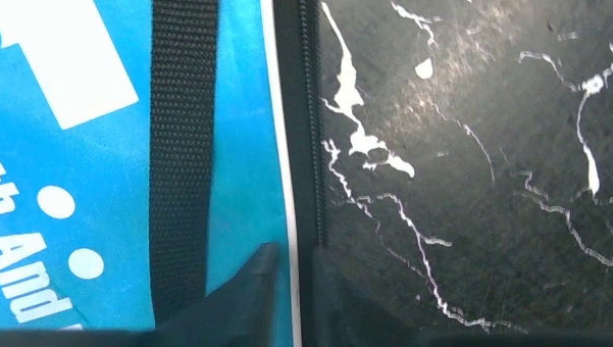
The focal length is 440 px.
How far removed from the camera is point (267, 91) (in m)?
0.144

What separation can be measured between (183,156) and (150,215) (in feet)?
0.080

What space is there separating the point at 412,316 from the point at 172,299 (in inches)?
3.69

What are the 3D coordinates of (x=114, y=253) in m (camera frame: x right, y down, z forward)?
(-0.068, 0.028, 0.153)

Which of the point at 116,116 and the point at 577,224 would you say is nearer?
the point at 116,116

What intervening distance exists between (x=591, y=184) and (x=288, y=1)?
12.5 centimetres

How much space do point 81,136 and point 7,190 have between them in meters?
0.032

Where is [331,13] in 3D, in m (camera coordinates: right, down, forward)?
(0.008, -0.050, 0.144)

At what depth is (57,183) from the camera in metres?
0.146

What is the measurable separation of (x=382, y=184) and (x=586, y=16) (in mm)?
84

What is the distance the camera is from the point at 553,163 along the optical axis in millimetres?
159

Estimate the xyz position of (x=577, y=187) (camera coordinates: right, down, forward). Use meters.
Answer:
(0.099, 0.005, 0.161)

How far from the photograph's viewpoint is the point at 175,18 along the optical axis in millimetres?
136

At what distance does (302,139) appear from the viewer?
150mm

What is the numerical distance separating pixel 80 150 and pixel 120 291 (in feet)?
0.171

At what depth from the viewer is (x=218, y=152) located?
5.83 inches

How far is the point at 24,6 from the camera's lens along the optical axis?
13.2 cm

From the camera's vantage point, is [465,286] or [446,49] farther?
[465,286]

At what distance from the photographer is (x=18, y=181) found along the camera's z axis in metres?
0.144

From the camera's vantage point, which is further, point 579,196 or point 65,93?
point 579,196

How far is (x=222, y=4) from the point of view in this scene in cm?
13.7
